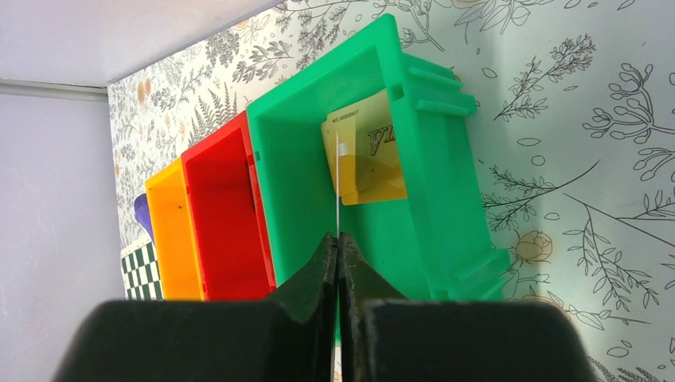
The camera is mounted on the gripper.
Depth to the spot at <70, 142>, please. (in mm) Looks like 807 millimetres.
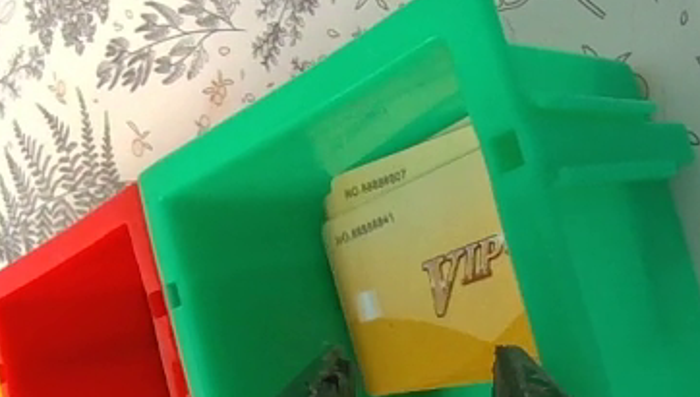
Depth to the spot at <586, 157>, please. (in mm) Looks like 157 millimetres.
